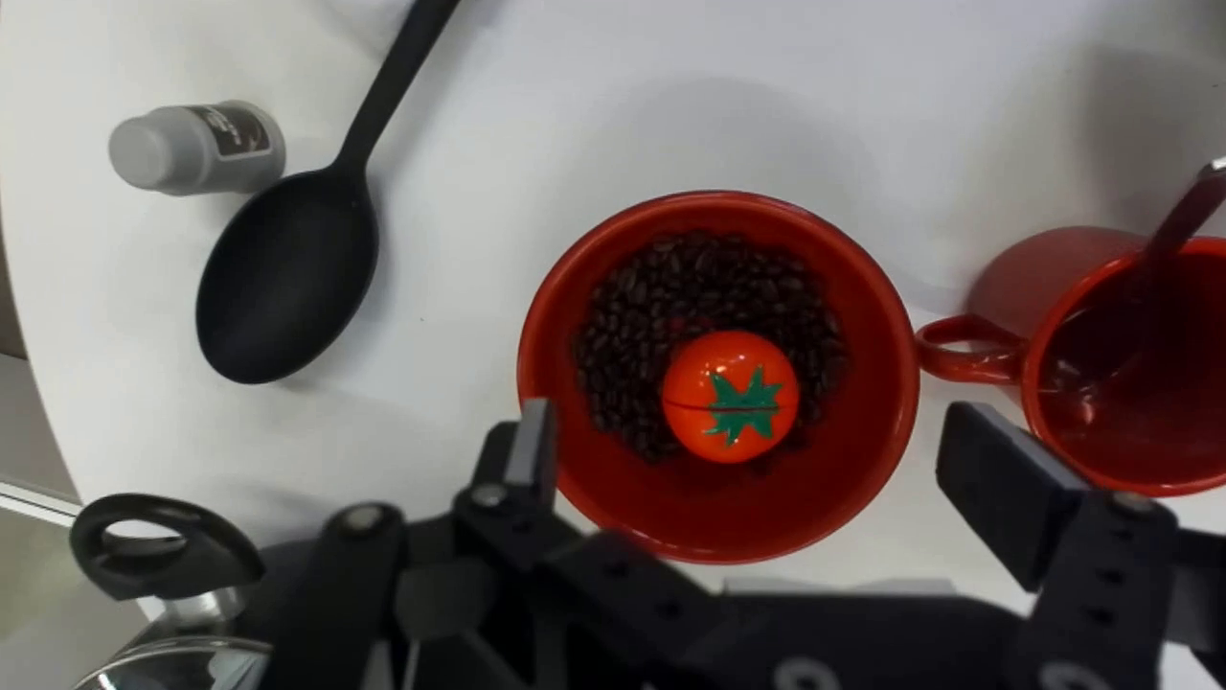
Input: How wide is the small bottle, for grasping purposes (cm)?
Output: 3.8
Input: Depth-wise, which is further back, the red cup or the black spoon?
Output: black spoon
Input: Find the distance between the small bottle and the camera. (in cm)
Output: 31.5
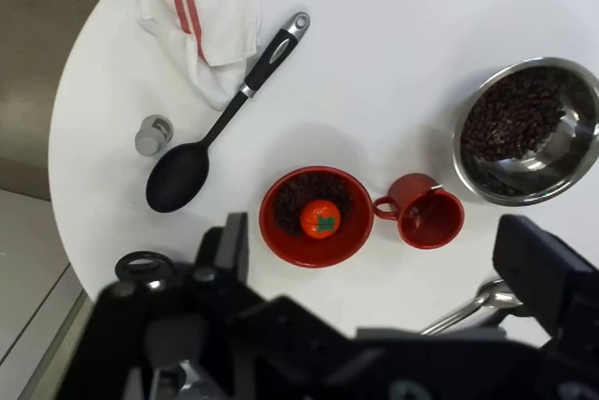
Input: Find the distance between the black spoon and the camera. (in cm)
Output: 64.2
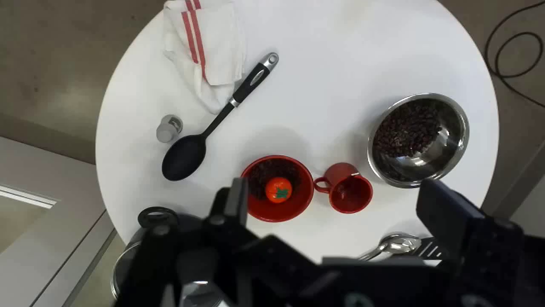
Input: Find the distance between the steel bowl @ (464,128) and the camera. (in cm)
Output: 62.7
